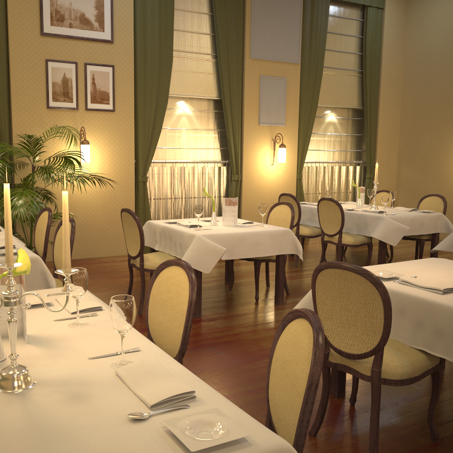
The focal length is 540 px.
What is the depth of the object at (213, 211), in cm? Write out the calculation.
Edge pixels: (204, 187), (214, 225)
Actual span ≈ 38.2 cm
Span in the image = √((214 − 204)² + (225 − 187)²) = 39 px
Distance = focal length × actual span / span in the image = 540 × 38.2 / 39 = 528.9 cm
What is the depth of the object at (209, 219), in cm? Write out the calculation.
Edge pixels: (201, 218), (220, 217)
Actual span ≈ 20.1 cm
Span in the image = √((220 − 201)² + (218 − 217)²) = 19 px
Distance = focal length × actual span / span in the image = 540 × 20.1 / 19 = 571.3 cm
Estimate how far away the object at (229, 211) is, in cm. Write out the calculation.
Edge pixels: (230, 197), (229, 226)
Actual span ≈ 27.6 cm
Span in the image = √((230 − 229)² + (226 − 197)²) = 29 px
Distance = focal length × actual span / span in the image = 540 × 27.6 / 29 = 513.9 cm
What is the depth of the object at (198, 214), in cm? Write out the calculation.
Edge pixels: (198, 202), (198, 230)
Actual span ≈ 25.1 cm
Span in the image = 230 − 202 = 28 px
Distance = focal length × actual span / span in the image = 540 × 25.1 / 28 = 484.1 cm
